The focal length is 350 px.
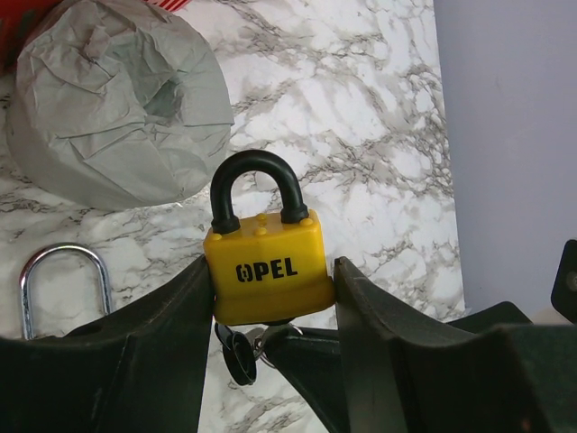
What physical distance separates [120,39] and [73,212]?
14.7cm

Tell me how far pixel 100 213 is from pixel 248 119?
167mm

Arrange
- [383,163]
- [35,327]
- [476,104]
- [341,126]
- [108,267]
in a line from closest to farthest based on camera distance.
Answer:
[35,327] → [108,267] → [341,126] → [383,163] → [476,104]

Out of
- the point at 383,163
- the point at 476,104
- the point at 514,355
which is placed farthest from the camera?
the point at 476,104

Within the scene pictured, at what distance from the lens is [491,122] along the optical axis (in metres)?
0.610

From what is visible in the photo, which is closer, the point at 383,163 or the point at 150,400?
the point at 150,400

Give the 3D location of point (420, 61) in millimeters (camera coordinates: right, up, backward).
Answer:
(216, 265, -583)

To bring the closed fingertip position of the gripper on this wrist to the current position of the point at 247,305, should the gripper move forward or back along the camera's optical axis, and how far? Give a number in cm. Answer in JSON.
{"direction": "back", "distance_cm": 1.9}

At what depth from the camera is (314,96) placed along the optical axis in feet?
1.377

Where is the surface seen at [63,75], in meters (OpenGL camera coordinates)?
(-0.098, 0.063, -0.151)

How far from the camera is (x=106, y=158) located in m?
0.164

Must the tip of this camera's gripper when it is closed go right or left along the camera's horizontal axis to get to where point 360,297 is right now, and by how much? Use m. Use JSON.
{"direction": "right", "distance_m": 0.026}

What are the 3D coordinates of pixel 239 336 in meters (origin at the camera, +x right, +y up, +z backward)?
(-0.023, -0.050, -0.154)

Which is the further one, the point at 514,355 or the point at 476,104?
the point at 476,104

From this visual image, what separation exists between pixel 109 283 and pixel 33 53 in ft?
0.564

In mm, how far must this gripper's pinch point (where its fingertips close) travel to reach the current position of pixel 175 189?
75

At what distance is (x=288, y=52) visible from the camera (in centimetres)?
39.6

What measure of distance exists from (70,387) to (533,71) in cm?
70.9

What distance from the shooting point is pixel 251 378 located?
0.152 metres

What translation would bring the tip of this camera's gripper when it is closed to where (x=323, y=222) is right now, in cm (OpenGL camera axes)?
(4.4, 1.7, -26.9)

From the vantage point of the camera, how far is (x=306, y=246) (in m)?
0.125

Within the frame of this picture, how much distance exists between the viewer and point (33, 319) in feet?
0.779

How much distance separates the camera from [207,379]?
1.036 ft

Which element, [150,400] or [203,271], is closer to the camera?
[150,400]

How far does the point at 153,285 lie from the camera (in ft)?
0.949

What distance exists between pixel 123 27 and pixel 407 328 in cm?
17.3

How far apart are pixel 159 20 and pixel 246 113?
0.601ft
